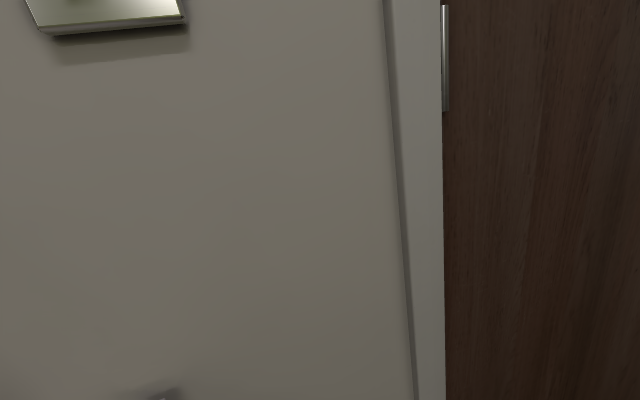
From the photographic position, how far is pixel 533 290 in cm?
36.6

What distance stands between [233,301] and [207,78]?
20.5cm

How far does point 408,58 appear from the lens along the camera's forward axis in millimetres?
200

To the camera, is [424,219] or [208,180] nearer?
[208,180]

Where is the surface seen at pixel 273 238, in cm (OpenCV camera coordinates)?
(-4.6, 3.8, 22.6)

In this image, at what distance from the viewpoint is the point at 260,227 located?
0.722 ft

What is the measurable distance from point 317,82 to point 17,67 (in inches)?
7.96

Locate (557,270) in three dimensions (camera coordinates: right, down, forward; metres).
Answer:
(0.382, 0.113, 0.368)

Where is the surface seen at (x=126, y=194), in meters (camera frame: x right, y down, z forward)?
(-0.156, -0.004, 0.184)

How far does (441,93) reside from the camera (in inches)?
8.93

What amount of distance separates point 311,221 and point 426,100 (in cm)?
16.0

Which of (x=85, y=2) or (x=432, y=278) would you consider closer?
(x=85, y=2)

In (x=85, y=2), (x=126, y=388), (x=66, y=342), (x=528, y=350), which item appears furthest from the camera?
(x=528, y=350)

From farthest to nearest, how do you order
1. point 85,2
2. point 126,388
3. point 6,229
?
point 126,388, point 6,229, point 85,2

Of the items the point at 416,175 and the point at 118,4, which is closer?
the point at 118,4

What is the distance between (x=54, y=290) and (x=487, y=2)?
466 mm

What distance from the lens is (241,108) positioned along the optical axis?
18.9 centimetres

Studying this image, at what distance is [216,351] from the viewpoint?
243 mm

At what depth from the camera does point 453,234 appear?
0.951 feet

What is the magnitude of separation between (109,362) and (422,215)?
0.341 meters

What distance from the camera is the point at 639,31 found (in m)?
0.282

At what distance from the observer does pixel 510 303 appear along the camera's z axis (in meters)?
0.359

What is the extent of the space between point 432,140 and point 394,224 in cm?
9.7
